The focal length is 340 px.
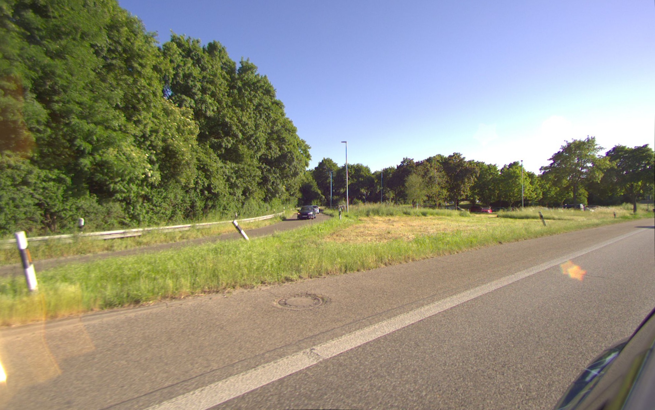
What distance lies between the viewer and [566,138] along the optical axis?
62.7 meters

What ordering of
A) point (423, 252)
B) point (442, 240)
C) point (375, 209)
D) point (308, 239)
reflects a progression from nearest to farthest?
1. point (423, 252)
2. point (442, 240)
3. point (308, 239)
4. point (375, 209)

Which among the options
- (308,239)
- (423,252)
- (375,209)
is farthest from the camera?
(375,209)

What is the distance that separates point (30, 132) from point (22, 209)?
287 cm

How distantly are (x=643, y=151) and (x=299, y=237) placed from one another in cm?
7677

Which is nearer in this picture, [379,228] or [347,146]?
[379,228]

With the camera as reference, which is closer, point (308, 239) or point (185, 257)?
point (185, 257)

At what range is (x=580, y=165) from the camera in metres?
59.1

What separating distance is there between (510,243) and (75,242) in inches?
635

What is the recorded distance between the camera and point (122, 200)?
1808 cm

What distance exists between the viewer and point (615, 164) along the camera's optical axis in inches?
2363

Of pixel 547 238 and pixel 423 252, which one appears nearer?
pixel 423 252

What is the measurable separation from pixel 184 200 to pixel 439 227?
1585cm

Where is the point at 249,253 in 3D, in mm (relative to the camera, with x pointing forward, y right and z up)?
(7042, -1525, -1038)

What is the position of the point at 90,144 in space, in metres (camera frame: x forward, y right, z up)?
(14.95, -10.25, 2.41)

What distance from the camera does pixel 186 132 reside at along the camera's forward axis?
788 inches

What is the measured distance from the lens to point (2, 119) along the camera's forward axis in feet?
38.8

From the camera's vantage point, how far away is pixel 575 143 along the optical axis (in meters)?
62.1

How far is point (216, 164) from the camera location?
25519mm

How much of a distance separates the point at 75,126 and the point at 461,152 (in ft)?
233

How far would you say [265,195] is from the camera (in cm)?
4383

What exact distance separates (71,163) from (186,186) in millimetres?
8311

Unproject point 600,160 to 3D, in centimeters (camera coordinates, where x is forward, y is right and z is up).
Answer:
(5764, 4724, 671)
